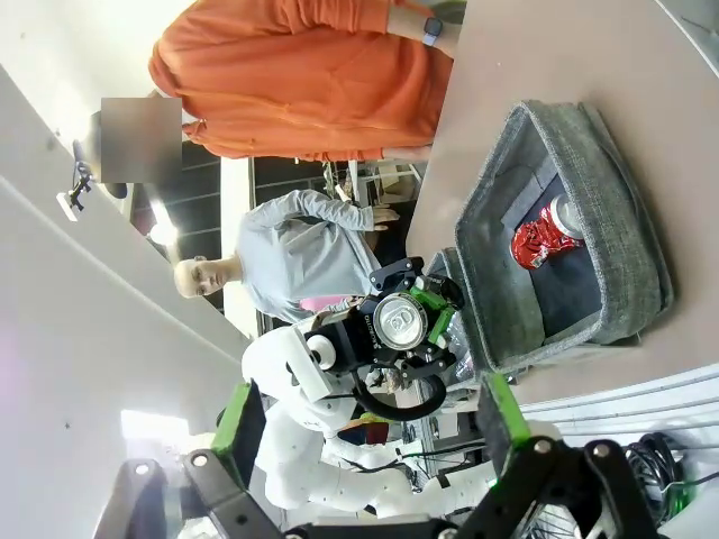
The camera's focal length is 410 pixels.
[request] How much distance separates the camera from the basket located at 618,202?
(A) 0.285 m (B) 0.486 m (C) 0.098 m (D) 0.167 m
[reply] (A) 0.285 m
[request] Camera-to-red can located at 545,240 range?
(A) 0.409 m (B) 0.190 m (C) 1.902 m (D) 0.882 m
[reply] (A) 0.409 m
[request] How far is the point at 89,57 from me, looking through this camera?
(A) 2.751 m (B) 5.478 m
[reply] (A) 2.751 m
[request] nearer the camera? the point at 548,291 or the point at 461,199
(A) the point at 548,291 (B) the point at 461,199
[reply] (A) the point at 548,291
[request] Work out how far the point at 271,111 is from the camera's viewpoint.
(A) 0.410 m (B) 1.476 m (C) 0.778 m (D) 0.216 m
[reply] (C) 0.778 m
[request] Next: the point at 398,24 or the point at 610,129, which is closer to the camera?
(A) the point at 398,24 (B) the point at 610,129
[reply] (B) the point at 610,129
[request] quick q: the point at 627,428 under 1 m from the cam?
(A) No (B) Yes
[reply] (B) Yes
